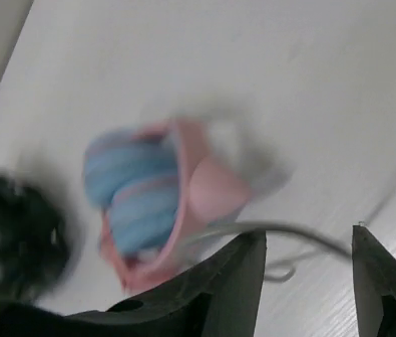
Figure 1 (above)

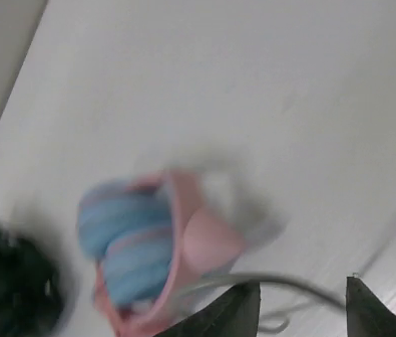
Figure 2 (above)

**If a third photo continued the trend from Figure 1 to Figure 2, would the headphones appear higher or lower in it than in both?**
Lower.

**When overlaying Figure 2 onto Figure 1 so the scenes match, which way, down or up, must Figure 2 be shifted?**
Up.

